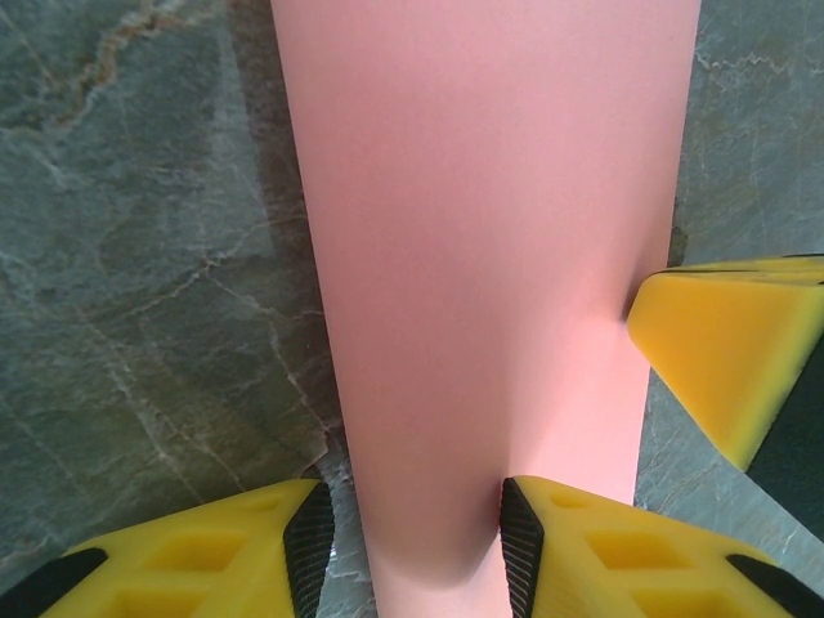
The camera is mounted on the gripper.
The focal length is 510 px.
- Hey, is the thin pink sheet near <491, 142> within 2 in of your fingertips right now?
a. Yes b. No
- b
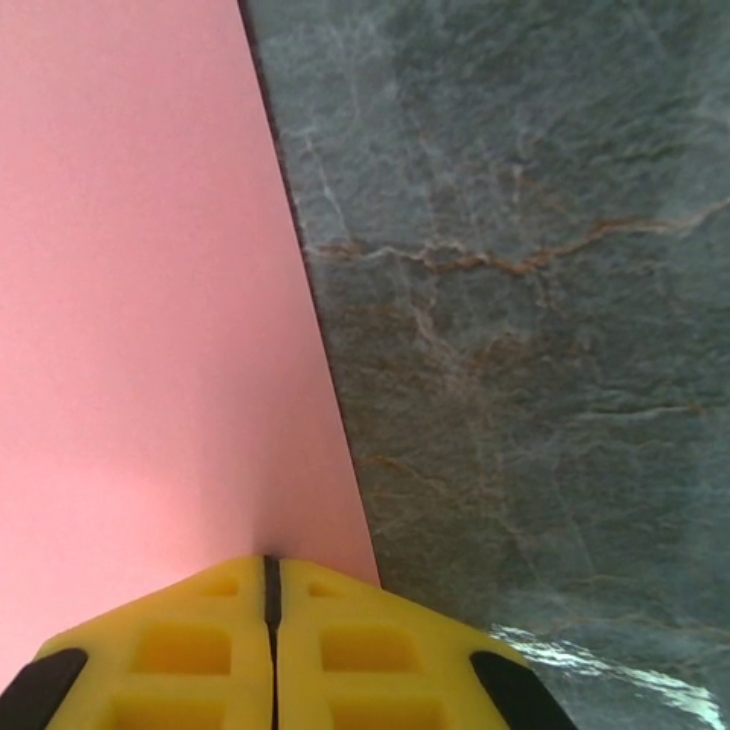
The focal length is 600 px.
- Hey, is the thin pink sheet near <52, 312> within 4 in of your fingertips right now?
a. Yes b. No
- a
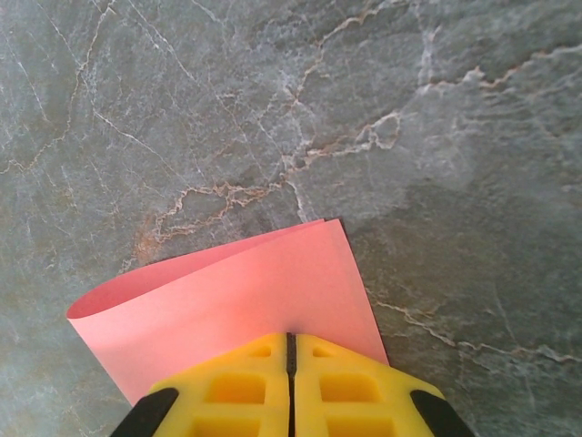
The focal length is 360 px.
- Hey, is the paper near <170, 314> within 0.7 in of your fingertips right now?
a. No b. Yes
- a
